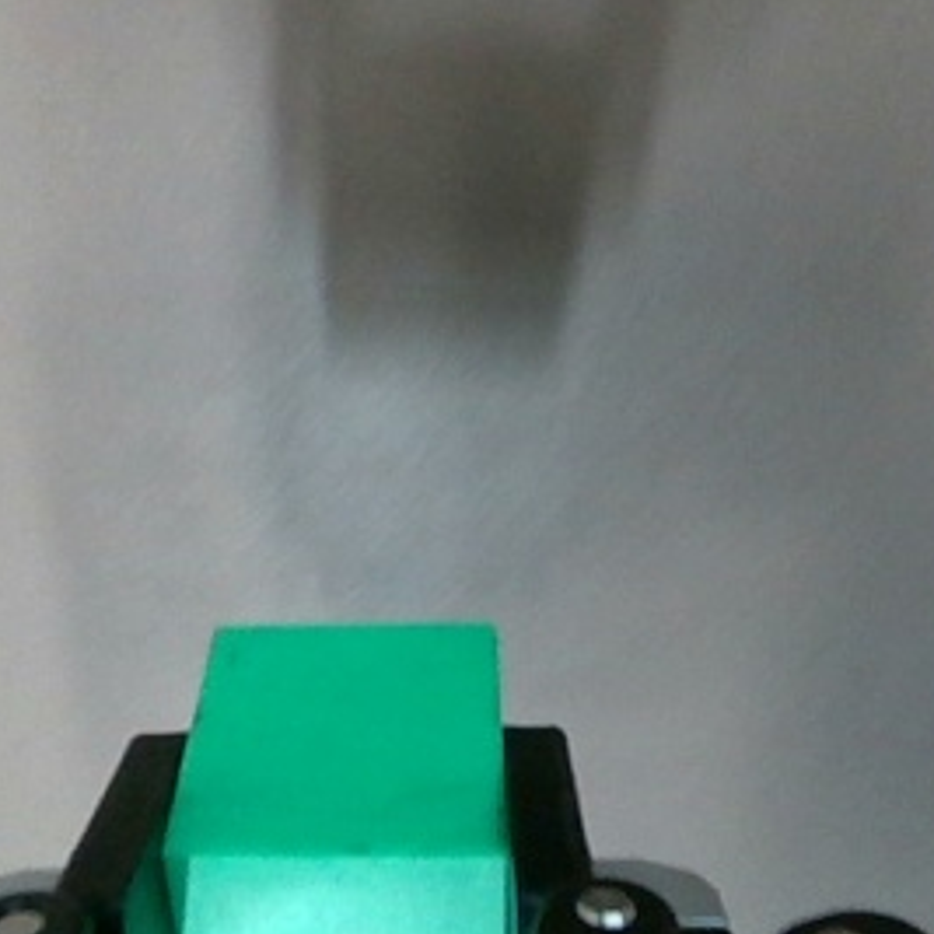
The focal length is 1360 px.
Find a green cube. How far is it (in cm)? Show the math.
Location: (337, 858)
Opposite edges: (166, 853), (505, 847)
Apparent size = sqrt((505 - 166)**2 + (853 - 847)**2) = 339 px
Actual size ~ 3.4 cm
Distance from the camera = focal length * actual size / apparent size = 1360 * 3.4 / 339 = 13.6 cm
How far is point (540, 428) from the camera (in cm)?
21.8
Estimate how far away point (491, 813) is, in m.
0.14
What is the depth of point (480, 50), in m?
0.19
